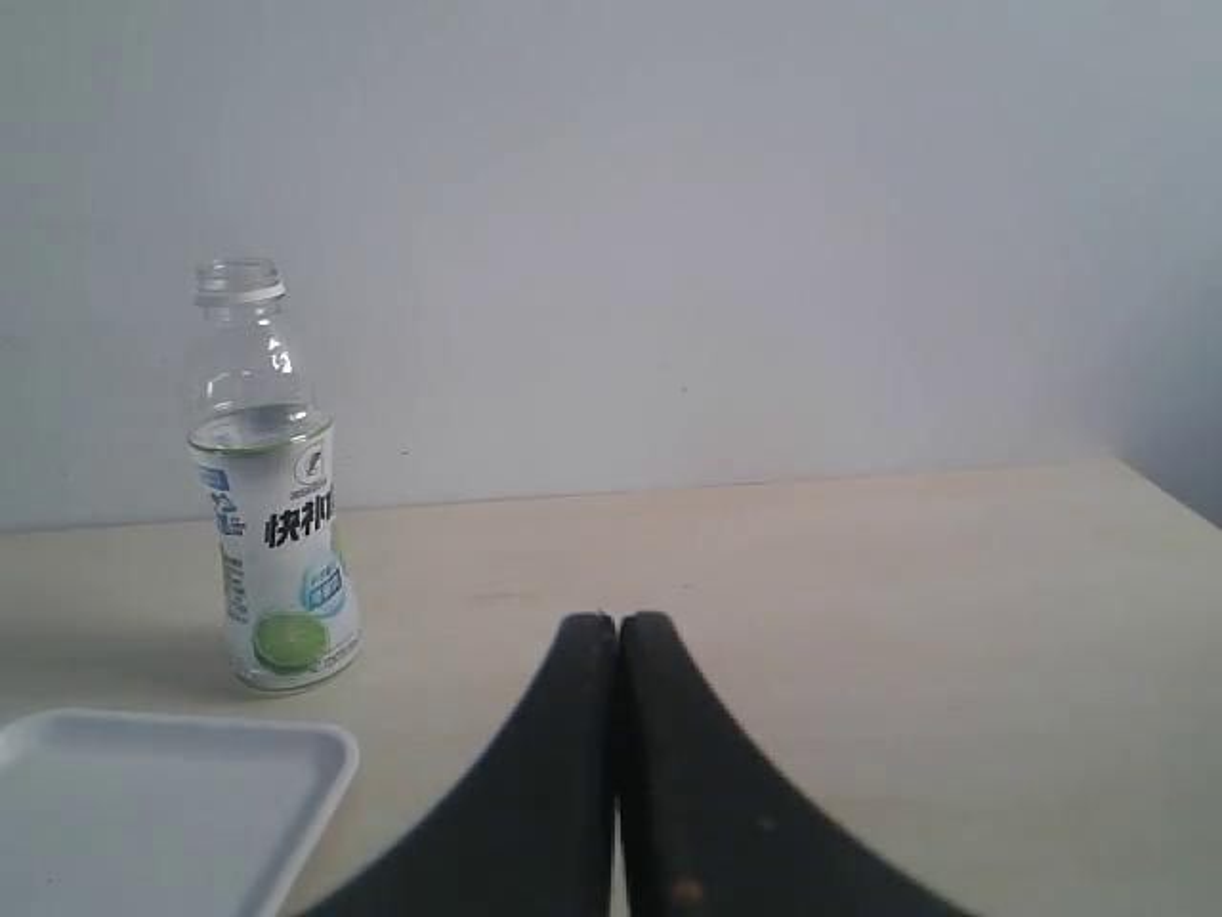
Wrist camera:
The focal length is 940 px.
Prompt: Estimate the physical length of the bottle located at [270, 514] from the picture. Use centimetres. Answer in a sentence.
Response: The span of the bottle located at [270, 514] along its longest direction is 22.9 cm.

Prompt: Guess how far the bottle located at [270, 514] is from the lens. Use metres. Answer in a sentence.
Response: Measured from the camera, the bottle located at [270, 514] is 0.477 m away.

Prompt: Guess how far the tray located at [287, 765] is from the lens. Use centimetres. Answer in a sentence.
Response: Measured from the camera, the tray located at [287, 765] is 46.0 cm away.

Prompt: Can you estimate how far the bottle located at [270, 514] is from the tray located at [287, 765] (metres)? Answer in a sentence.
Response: Going straight from the tray located at [287, 765] to the bottle located at [270, 514] covers 0.122 m.

